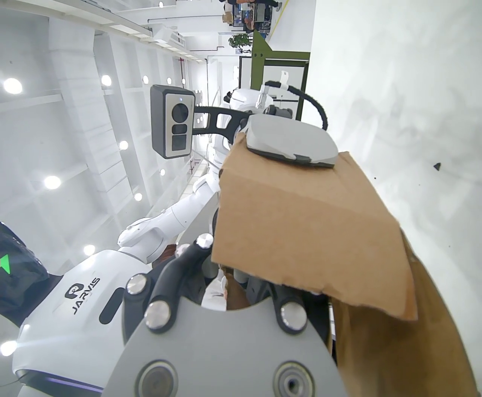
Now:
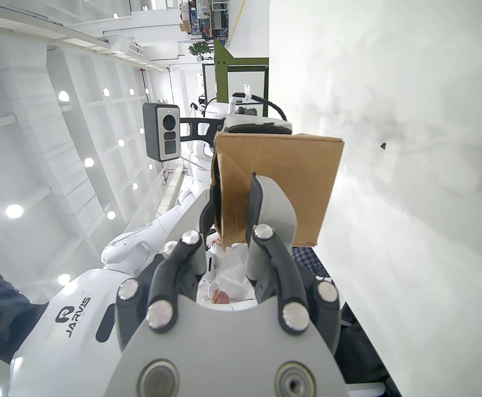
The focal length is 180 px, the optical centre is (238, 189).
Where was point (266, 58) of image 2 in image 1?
[307, 53]
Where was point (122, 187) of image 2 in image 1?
[151, 171]
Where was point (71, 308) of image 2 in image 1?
[81, 286]
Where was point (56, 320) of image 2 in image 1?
[65, 295]
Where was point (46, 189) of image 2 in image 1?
[83, 166]
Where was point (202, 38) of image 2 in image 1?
[243, 30]
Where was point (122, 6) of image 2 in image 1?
out of view
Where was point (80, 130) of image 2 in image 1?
[118, 113]
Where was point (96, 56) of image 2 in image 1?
[140, 44]
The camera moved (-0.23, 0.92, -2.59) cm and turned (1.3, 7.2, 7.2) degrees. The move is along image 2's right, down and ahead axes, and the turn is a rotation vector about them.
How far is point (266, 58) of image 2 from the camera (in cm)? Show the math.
Same point in image 1: (307, 53)
Lens distortion: too large to triangulate
Depth by eye ≈ 69.6 cm
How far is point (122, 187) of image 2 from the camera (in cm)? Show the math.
Same point in image 1: (151, 171)
Lens distortion: small
Without the rotation = (151, 171) rotated by (-1.3, -7.2, -7.2) degrees = (120, 187)
Shift in x = 120 - 122 = -2 px, too small to triangulate
Depth by eye ≈ 459.5 cm
